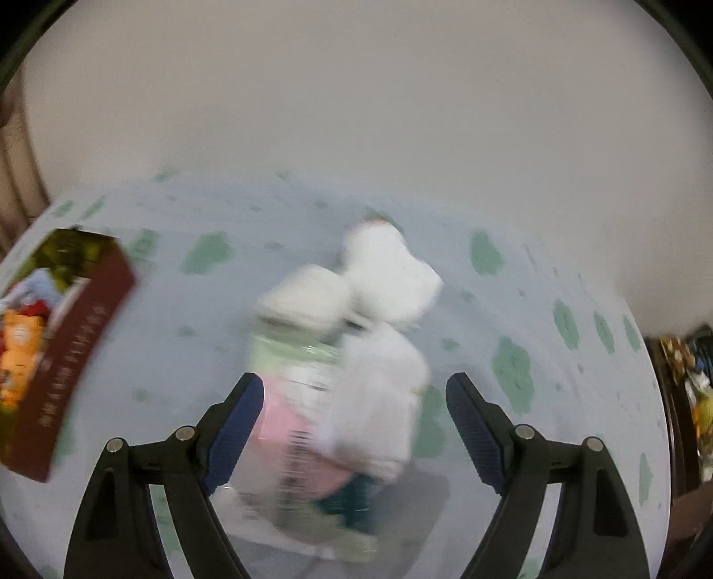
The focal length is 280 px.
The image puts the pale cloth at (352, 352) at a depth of 15.4 centimetres.
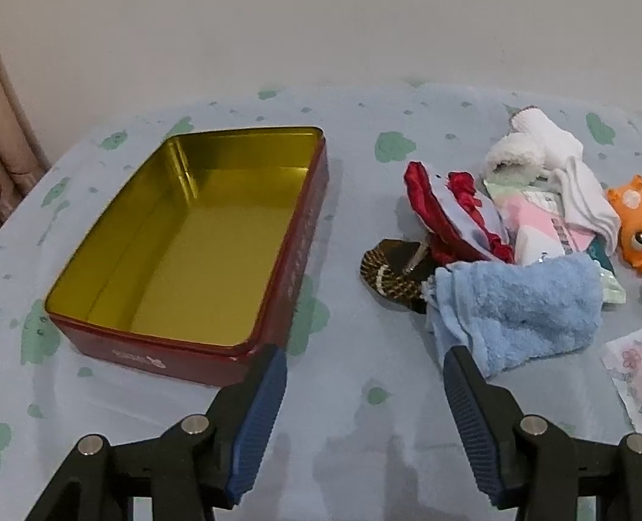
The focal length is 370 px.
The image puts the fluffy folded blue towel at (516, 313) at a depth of 19.1 centimetres.
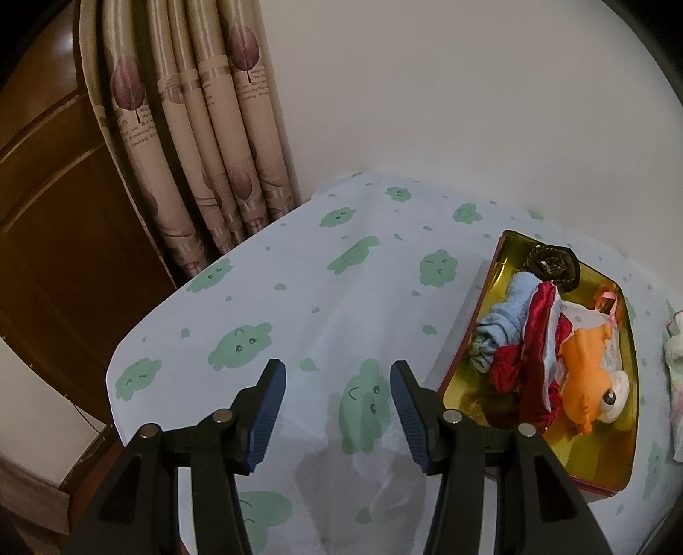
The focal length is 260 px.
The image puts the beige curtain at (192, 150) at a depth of 45.5 centimetres.
